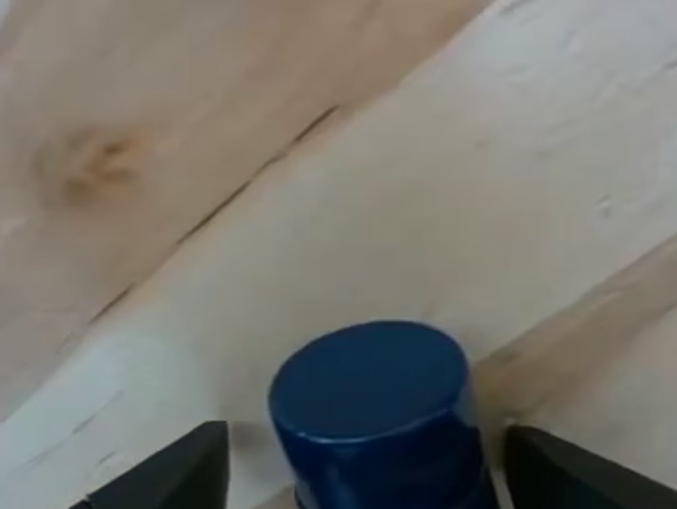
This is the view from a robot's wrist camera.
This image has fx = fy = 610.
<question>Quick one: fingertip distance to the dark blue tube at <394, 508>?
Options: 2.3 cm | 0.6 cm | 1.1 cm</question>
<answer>2.3 cm</answer>
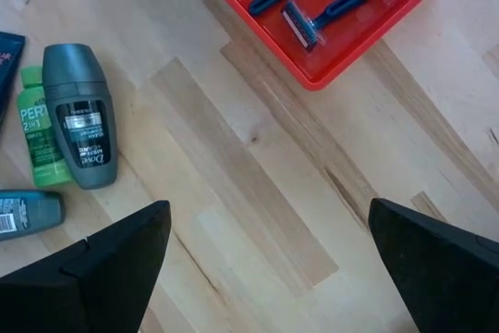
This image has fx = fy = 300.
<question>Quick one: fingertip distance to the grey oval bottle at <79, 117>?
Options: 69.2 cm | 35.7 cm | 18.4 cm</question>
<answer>18.4 cm</answer>
